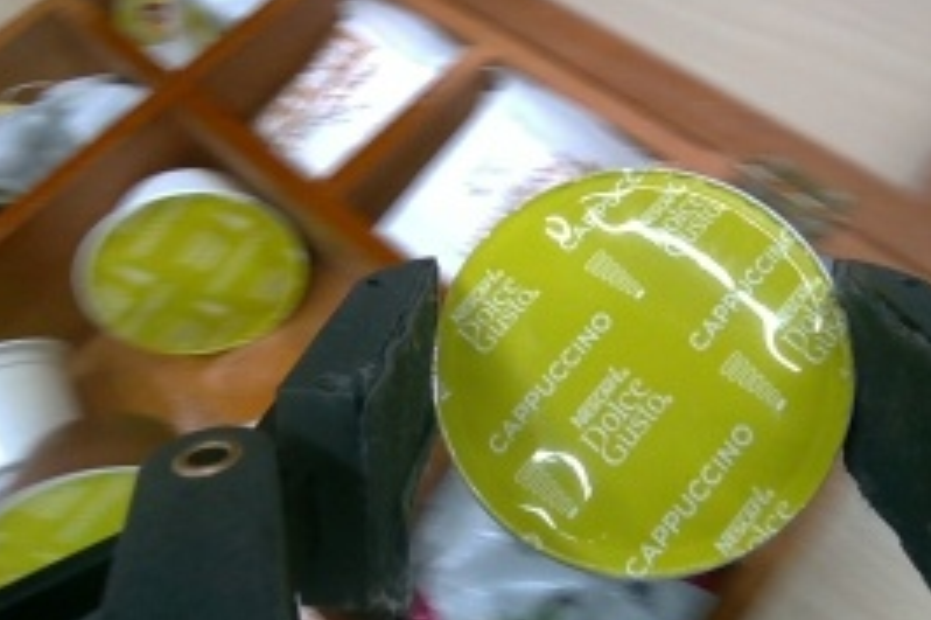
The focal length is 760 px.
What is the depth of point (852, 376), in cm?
8.2
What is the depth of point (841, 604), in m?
0.18
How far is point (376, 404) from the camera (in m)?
0.07
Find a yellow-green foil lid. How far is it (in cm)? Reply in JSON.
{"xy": [645, 376], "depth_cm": 8.0}
